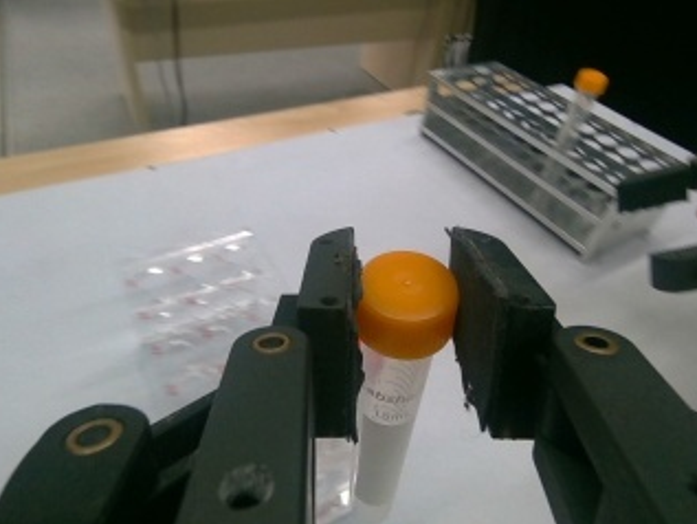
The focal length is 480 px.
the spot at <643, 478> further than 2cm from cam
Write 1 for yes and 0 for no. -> 1
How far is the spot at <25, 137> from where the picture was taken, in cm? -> 173.9
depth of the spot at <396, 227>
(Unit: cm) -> 42.6
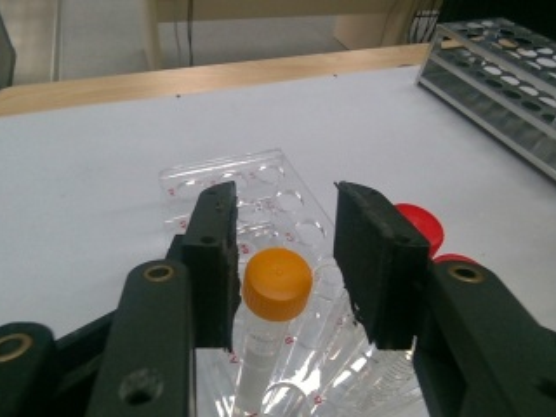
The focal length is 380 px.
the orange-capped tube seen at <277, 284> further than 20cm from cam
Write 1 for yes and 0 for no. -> 0
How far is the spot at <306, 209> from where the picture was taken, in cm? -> 21.3
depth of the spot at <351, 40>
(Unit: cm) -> 215.3
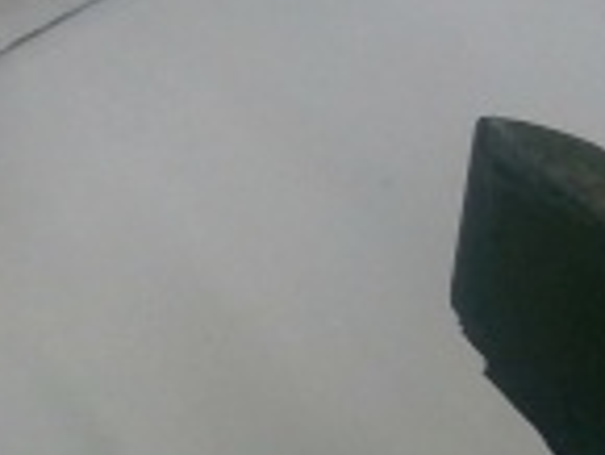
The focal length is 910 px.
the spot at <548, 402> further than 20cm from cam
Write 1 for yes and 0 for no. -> 0
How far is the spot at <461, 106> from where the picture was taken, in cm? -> 25.8
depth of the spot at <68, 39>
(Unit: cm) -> 26.0
